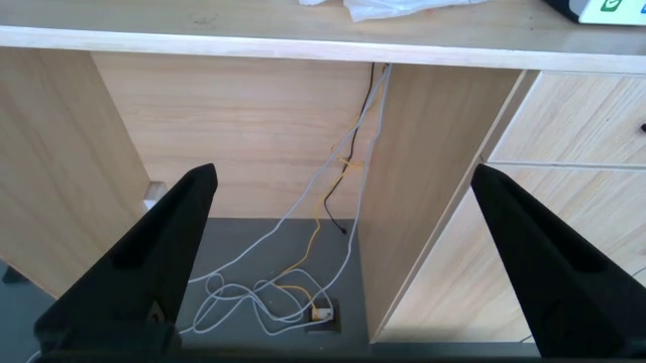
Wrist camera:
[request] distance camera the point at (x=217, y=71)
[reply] Close to 86.9 cm.
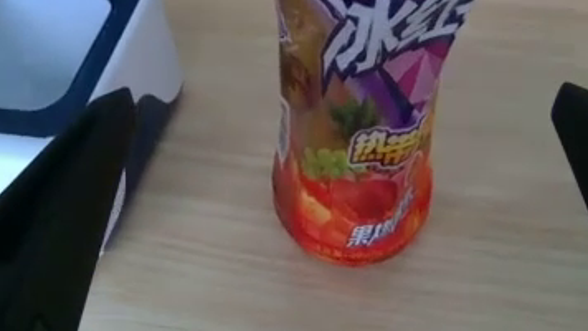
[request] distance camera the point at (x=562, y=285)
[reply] Close to 22.4 cm.
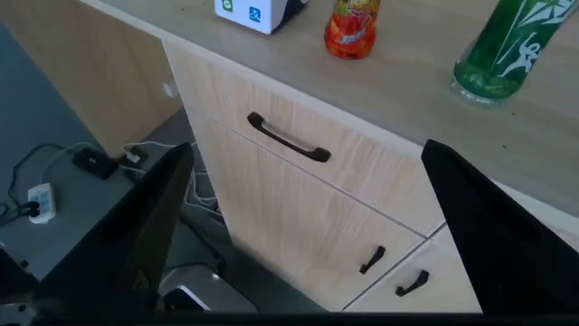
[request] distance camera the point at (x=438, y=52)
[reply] Close to 39.6 cm.
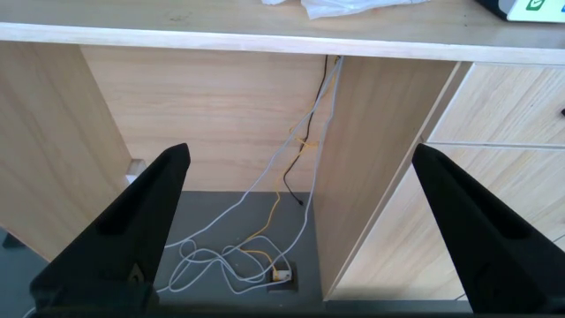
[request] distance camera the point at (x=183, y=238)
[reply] Close to 118.6 cm.
